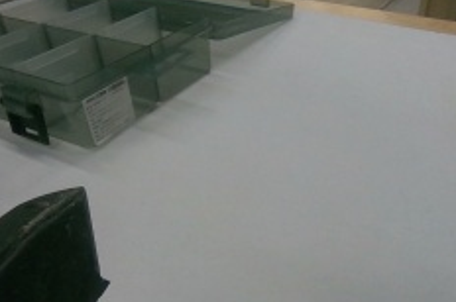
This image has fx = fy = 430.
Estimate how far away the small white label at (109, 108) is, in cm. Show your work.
Physical span ~ 2.6 cm
Endpoints: (99, 90), (120, 128)
Span in the image = sqrt((120 - 99)**2 + (128 - 90)**2) = 43 px
Distance from the camera = focal length * physical span / span in the image = 430 * 2.6 / 43 = 26.0 cm
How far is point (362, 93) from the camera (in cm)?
30.2
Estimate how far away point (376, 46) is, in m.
0.36
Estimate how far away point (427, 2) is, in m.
1.43
